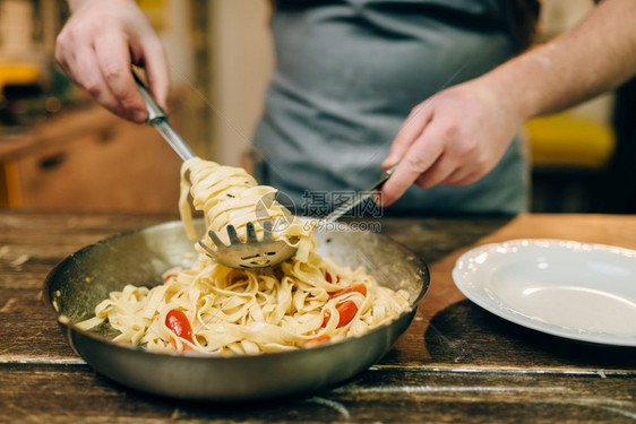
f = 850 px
[request] Which of the metal pasta server at (252,243) or the metal frying pan is the shorter distance from the camera? Answer in JSON.
[reply] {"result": "metal frying pan"}
[request] Which of the spot at pixel (94,17) or the spot at pixel (603,311) is the shorter distance from the camera? Answer in JSON.
[reply] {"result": "spot at pixel (603,311)"}
[request] Which of the spot at pixel (171,318) or the spot at pixel (530,72) is the shorter distance from the camera? Answer in JSON.
[reply] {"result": "spot at pixel (171,318)"}
[request] So how far is the spot at pixel (530,72) from the metal pasta server at (252,243), in inches? Round it. Answer in JSON.
[reply] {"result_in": 13}
[request] I'm wondering how far the spot at pixel (171,318) is from the metal frying pan at (221,371). (in inches) Round it. Answer in JSON.
[reply] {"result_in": 5}
[request] I'd like to know the distance between the spot at pixel (603,311) and the spot at pixel (94,17). (in inches) Round it. Answer in JSON.
[reply] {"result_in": 20}
